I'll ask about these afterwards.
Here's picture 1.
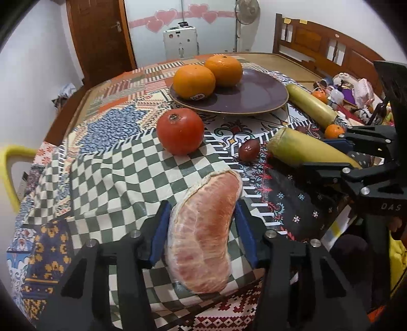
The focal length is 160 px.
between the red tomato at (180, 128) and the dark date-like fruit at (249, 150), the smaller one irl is the dark date-like fruit.
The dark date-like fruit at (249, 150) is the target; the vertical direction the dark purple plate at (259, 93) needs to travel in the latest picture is down.
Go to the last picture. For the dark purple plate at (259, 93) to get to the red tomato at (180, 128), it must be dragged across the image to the left.
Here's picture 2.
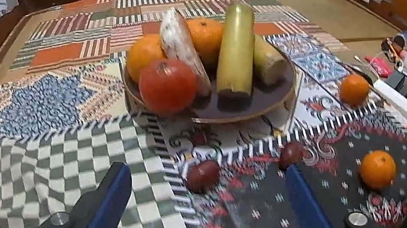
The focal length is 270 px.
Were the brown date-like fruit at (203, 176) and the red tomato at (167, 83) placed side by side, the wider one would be the red tomato.
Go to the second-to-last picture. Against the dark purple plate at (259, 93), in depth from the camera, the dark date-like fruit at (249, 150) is closer.
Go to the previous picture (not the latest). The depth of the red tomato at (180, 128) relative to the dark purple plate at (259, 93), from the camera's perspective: closer.
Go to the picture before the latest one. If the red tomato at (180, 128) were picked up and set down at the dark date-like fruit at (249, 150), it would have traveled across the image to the right.
